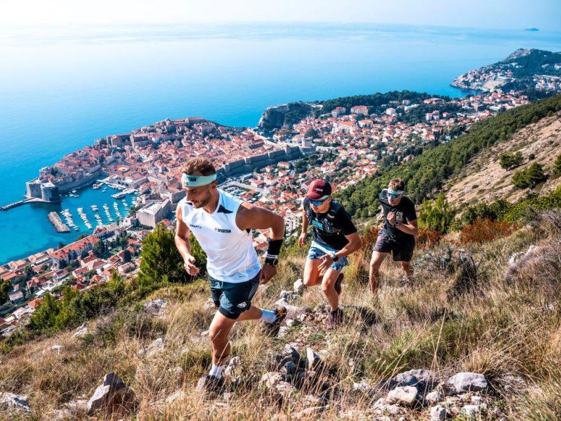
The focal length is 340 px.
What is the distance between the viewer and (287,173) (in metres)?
50.7

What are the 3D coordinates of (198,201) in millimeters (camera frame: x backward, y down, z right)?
(-1946, -50, -458)

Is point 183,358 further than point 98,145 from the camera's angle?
No

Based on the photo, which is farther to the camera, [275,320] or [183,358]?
[275,320]

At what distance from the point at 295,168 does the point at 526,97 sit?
53954 millimetres

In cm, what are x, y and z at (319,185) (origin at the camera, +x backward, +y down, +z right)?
(-269, -20, 30)

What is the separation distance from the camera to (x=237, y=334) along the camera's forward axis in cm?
257

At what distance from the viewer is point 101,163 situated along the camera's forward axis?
2120 inches

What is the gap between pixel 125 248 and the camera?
3216 centimetres

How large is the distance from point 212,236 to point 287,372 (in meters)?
0.89

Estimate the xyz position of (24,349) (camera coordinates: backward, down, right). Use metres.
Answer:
(-4.65, 1.85, -3.41)

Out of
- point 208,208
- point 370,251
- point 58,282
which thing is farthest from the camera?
point 58,282

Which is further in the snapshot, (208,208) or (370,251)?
(370,251)

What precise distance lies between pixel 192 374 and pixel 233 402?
24.0 inches

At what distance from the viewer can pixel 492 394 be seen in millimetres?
1511

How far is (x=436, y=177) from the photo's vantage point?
88.9ft

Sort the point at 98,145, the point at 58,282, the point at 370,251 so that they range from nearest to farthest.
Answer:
1. the point at 370,251
2. the point at 58,282
3. the point at 98,145

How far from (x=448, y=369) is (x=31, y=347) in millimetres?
5091

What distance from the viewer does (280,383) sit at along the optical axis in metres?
1.86

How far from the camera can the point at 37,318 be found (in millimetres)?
9778

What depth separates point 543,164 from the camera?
17051 mm

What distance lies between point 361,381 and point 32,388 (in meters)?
2.02

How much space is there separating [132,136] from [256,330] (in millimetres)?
67502
